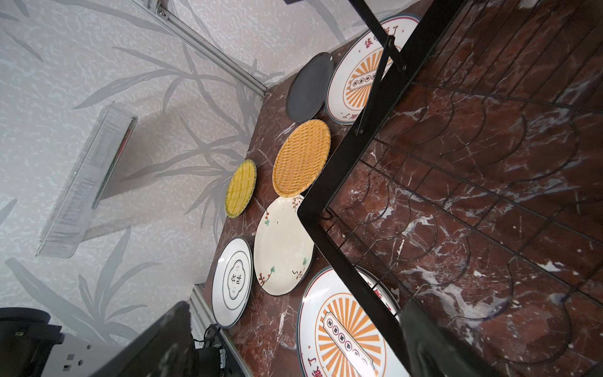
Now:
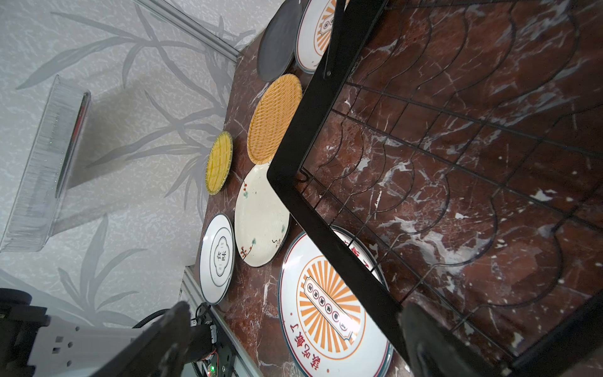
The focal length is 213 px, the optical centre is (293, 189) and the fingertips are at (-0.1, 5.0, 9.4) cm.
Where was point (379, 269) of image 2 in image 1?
[401, 314]
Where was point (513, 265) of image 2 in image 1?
[528, 326]
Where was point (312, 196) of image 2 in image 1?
[335, 234]
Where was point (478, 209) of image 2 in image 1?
[494, 270]
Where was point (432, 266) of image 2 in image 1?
[454, 318]
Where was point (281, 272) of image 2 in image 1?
[300, 304]
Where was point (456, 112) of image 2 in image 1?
[475, 183]
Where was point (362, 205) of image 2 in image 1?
[385, 250]
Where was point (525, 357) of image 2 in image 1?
out of view
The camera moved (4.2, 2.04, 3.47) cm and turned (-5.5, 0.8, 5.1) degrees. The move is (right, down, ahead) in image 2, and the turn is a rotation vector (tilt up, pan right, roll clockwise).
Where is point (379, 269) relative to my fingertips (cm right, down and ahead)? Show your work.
Match in image 1: (401, 314)
Lens distortion: small
With the camera's turn undone = (401, 314) rotated by (5.5, -0.8, -5.1) degrees = (402, 278)
Shift in x = 402 - 379 = 23 px
Pixels from centre = 402 - 293 = 109 px
Depth = (focal length * move right - pixels from centre * move ahead) / shift = (213 * 4.2 - 109 * 3.47) / 23 = (894.6 - 378.23) / 23 = 516.37 / 23 = 22.5 cm
Right of the camera ~ 9.1 cm
Down from the camera ~ 7.8 cm
From the fingertips = (right, down, depth) - fingertips = (9.1, 7.8, 22.5) - (-0.1, 5.0, 9.4) = (9.2, 2.8, 13.1) cm
If I closed now, would that point be between the fingertips? no
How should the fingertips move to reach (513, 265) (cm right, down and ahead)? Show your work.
Match in image 1: (528, 326)
Lens distortion: small, but non-square pixels can throw off triangulation
Estimated depth ~ 16.3 cm
Right of the camera ~ 17.0 cm
Down from the camera ~ 5.4 cm
From the fingertips = (right, down, depth) - fingertips = (17.0, 5.4, 16.3) - (-0.1, 5.0, 9.4) = (17.1, 0.4, 6.9) cm
If I closed now, would that point be between the fingertips? no
